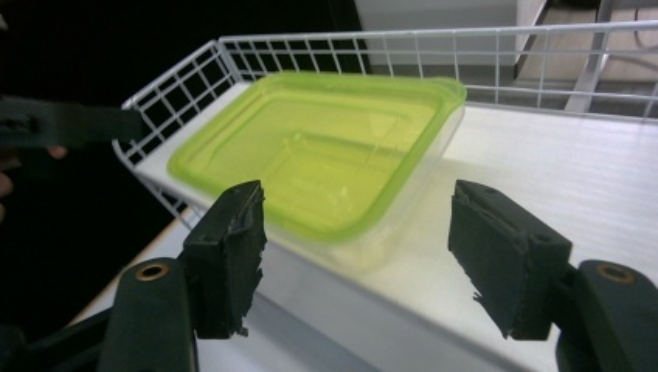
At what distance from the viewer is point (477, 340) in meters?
0.133

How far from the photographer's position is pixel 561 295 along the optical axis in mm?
64

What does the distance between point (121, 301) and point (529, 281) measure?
0.076 metres

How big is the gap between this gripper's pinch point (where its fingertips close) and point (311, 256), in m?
0.080

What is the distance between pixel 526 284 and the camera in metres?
0.068

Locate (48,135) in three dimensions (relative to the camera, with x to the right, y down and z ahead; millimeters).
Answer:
(-142, -26, 170)

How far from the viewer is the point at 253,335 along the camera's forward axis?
0.390 meters

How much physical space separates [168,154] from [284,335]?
0.232 meters

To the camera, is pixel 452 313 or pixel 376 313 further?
pixel 376 313

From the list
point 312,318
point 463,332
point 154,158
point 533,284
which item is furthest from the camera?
point 312,318

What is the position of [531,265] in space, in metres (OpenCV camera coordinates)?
(0.040, 0.016, 0.066)

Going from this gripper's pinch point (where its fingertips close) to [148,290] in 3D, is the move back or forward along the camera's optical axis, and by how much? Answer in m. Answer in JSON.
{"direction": "back", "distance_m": 0.054}

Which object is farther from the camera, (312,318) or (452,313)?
(312,318)

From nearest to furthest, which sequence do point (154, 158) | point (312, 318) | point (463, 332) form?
1. point (463, 332)
2. point (154, 158)
3. point (312, 318)

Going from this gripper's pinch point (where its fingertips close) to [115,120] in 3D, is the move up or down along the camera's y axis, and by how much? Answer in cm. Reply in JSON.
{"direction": "up", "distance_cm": 5.2}

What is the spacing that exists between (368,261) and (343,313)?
0.686ft

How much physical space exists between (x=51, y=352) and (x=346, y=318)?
32.1cm

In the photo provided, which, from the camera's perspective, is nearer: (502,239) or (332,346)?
(502,239)

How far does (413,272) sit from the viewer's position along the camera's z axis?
0.164 metres

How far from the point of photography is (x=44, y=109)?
0.546ft

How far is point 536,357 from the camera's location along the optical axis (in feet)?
0.401

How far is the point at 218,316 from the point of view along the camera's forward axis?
7.0cm

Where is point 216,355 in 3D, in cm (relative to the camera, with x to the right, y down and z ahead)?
(-12.9, 19.7, 38.8)

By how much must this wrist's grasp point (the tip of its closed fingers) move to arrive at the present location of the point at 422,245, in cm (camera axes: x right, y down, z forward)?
(4.0, 2.4, 6.2)

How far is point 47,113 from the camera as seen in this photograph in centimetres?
16.7
